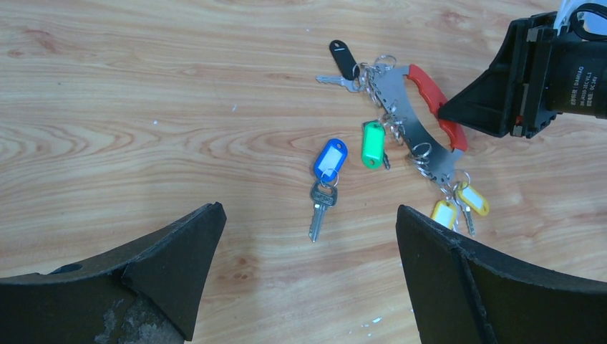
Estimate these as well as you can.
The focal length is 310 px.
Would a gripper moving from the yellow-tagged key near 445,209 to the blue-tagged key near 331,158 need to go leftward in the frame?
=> Yes.
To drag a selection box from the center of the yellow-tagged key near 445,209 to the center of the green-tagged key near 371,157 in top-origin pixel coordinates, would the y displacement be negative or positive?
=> Negative.
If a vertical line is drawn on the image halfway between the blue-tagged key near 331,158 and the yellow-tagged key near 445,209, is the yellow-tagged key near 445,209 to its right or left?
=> Right.
